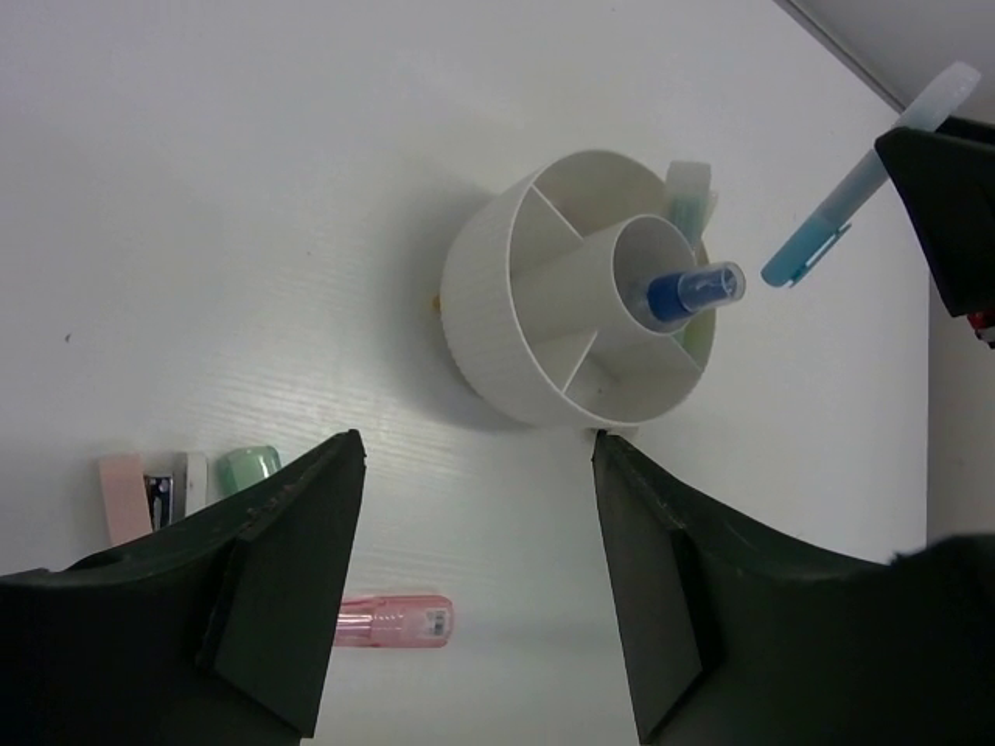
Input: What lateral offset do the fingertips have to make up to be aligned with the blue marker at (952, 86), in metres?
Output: right 0.184 metres
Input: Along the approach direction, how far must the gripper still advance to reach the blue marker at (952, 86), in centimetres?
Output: roughly 15.5 centimetres
